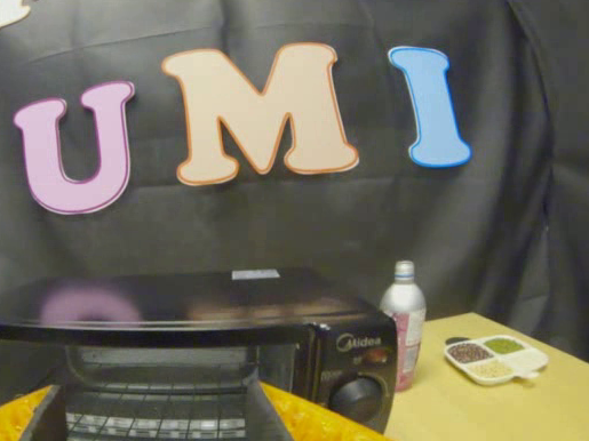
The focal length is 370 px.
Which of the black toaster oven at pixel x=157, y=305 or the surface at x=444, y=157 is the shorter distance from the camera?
The black toaster oven at pixel x=157, y=305
